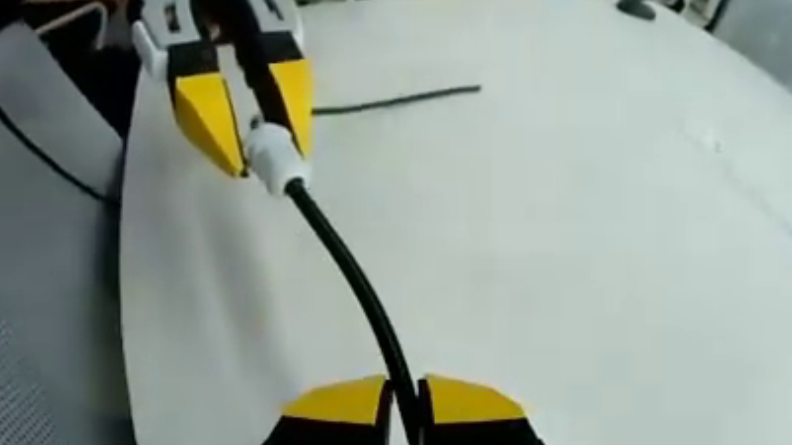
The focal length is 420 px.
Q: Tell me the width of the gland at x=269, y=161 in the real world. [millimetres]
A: 21 mm
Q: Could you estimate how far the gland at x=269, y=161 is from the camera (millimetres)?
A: 164 mm
